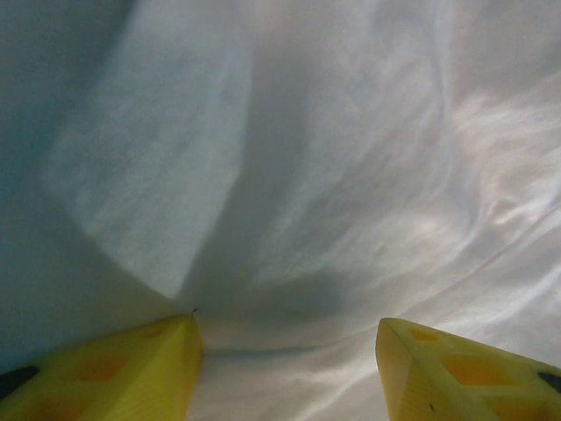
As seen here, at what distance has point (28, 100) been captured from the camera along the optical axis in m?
0.069

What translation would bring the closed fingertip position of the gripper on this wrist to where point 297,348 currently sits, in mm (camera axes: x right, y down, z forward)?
(4, 9, 14)

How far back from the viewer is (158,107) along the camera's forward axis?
8.1cm

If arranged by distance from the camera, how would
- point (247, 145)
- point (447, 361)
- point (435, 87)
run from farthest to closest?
1. point (435, 87)
2. point (247, 145)
3. point (447, 361)

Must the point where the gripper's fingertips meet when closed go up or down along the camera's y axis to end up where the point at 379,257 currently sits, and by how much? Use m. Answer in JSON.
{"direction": "up", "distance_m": 0.018}

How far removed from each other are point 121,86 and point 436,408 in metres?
0.091

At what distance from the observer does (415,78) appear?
0.359 ft

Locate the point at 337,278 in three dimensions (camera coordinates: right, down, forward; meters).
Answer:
(0.018, 0.022, 0.109)

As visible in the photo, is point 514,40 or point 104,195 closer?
point 104,195

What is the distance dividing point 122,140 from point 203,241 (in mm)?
32

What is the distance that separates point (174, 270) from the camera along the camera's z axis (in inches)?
3.44

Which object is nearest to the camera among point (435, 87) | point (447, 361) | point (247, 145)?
point (447, 361)

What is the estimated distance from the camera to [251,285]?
0.096 metres

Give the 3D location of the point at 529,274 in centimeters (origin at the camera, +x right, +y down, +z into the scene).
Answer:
(11.2, 2.9, 15.1)

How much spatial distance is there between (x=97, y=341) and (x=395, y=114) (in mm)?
104

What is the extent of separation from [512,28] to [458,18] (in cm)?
2.6

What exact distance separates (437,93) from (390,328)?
0.079 metres

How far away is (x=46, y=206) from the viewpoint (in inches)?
2.88

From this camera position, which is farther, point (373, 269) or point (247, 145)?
point (373, 269)

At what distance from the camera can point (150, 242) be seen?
84mm

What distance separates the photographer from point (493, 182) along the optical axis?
13.4 cm

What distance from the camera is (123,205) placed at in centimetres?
8.0

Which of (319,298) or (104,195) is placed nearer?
(104,195)

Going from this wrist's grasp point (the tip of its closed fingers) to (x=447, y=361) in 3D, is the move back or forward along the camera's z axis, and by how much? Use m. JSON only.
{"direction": "back", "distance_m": 0.024}

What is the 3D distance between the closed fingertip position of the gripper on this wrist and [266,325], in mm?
9

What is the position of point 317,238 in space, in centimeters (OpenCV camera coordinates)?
(1.1, 0.9, 10.4)

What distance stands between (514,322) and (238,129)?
153 mm
